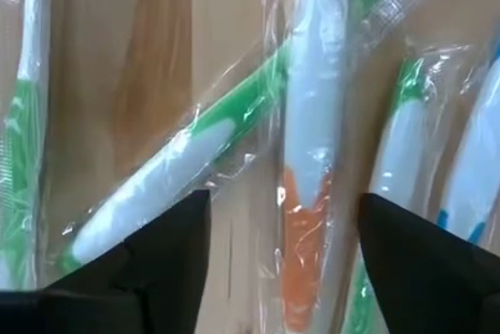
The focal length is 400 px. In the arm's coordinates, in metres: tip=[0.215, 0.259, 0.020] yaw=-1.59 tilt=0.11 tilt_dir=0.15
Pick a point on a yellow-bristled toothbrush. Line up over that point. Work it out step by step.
Yellow-bristled toothbrush: at (319, 70)
Spot straight below the gripper: (291, 213)
Error right in the image: about 0.006 m
Error up in the image: about 0.039 m
Image right, in the arm's axes = (cos(yaw), sin(yaw)) = (cos(-1.59), sin(-1.59)) = (-0.019, -1.000)
Image up, in the arm's axes = (-sin(yaw), cos(yaw)) = (1.000, -0.019)
Move = error right * image right + error up * image up = 0.006 * (-0.019, -1.000) + 0.039 * (1.000, -0.019) = (0.039, -0.007) m
Target = tip + move = (0.215, 0.259) + (0.039, -0.007) = (0.254, 0.252) m
Distance to move = sqrt(0.039^2 + (-0.007)^2) = 0.040 m
Lined up before the move (within 0.02 m)? 0.040 >= 0.02, so no
